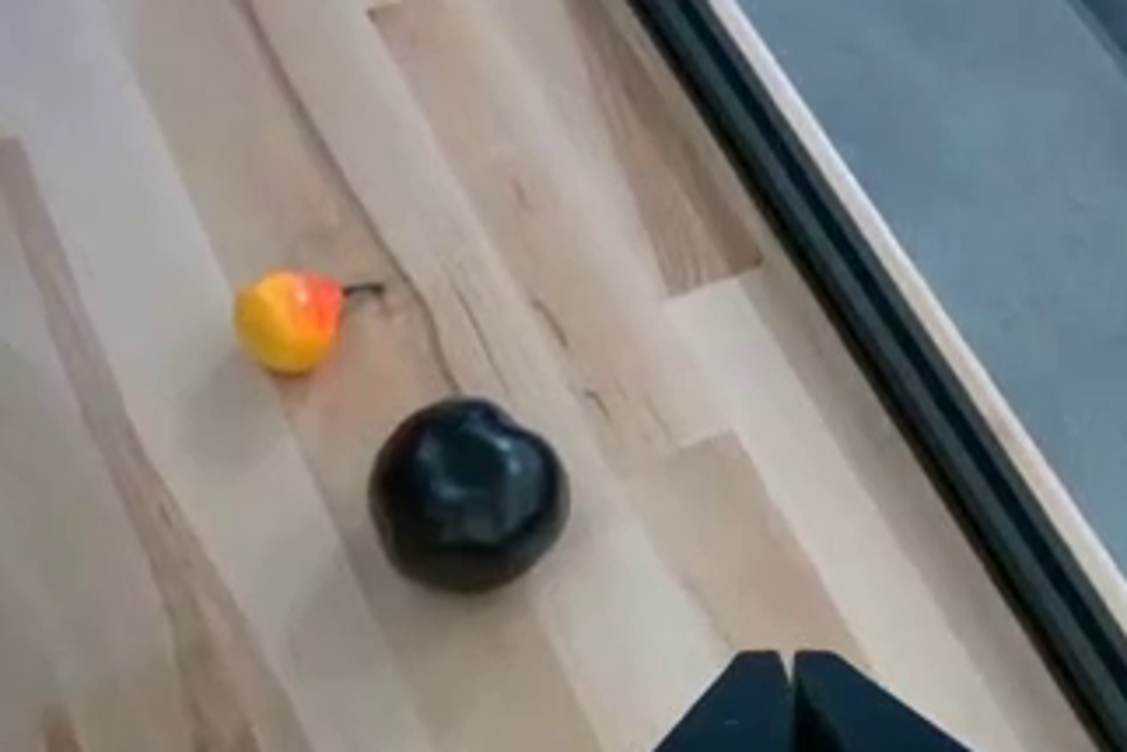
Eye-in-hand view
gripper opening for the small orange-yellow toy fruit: 3.1 centimetres
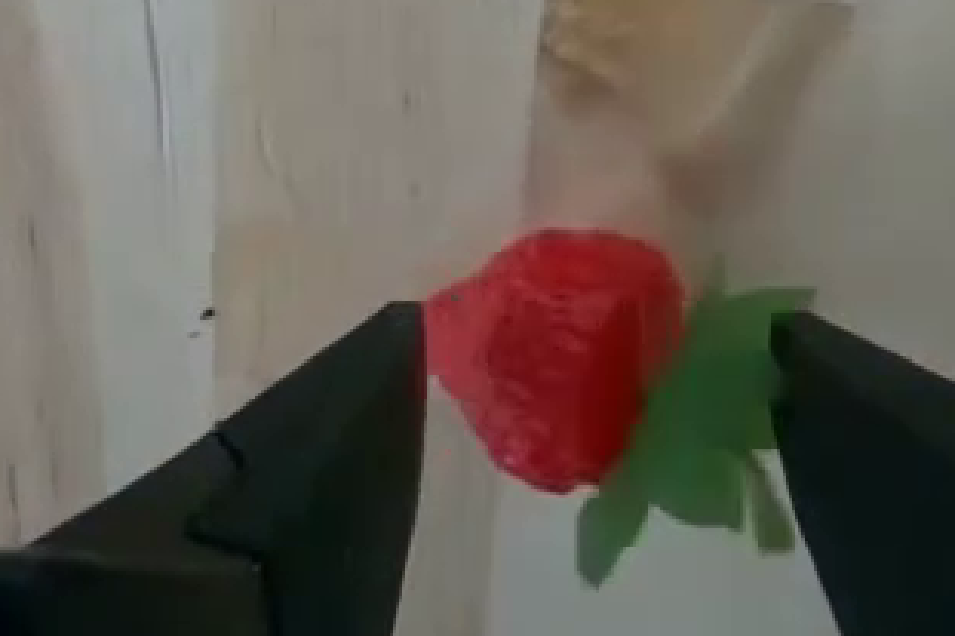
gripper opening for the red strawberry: 3.4 centimetres
